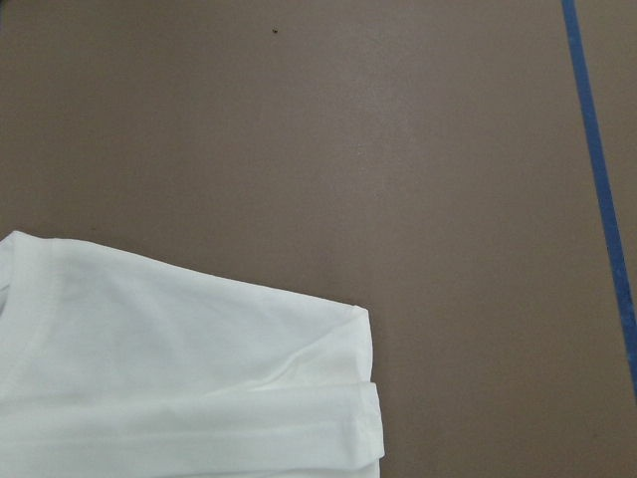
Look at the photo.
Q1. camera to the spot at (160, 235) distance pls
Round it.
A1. 0.28 meters.

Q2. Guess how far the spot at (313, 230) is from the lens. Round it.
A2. 0.29 meters.

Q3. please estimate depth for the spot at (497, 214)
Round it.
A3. 0.30 meters.

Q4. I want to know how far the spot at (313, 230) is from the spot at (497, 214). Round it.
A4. 0.12 meters.

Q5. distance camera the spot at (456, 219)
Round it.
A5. 0.29 meters.

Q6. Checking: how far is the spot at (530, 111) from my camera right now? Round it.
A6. 0.32 meters.

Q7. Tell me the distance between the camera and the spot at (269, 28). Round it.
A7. 0.32 meters.

